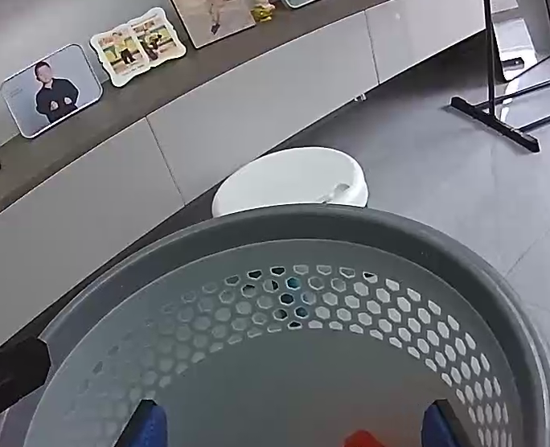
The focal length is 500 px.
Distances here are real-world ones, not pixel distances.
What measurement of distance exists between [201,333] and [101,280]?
7.8cm

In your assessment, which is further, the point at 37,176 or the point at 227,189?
the point at 227,189

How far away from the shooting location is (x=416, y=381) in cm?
28.2

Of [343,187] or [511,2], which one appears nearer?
[343,187]

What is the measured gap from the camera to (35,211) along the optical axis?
2.243 feet

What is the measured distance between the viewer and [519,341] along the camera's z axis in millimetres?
172

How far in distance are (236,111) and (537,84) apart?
1.053 metres

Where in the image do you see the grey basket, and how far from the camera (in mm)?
(291, 232), 284 mm

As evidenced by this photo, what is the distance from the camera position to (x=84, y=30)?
91.5 cm

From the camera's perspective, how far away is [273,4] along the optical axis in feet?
3.513

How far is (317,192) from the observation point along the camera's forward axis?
2.536ft

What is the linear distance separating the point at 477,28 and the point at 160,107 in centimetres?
95.1

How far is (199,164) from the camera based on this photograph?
2.808 feet

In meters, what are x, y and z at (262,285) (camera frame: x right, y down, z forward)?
(-0.008, 0.038, 0.305)

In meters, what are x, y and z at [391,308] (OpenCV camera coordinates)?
(0.067, 0.048, 0.275)

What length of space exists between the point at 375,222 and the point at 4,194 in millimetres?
624

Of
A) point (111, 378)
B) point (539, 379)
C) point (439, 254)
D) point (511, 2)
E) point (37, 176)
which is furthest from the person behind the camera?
point (511, 2)

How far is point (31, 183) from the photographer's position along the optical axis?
67.5 cm
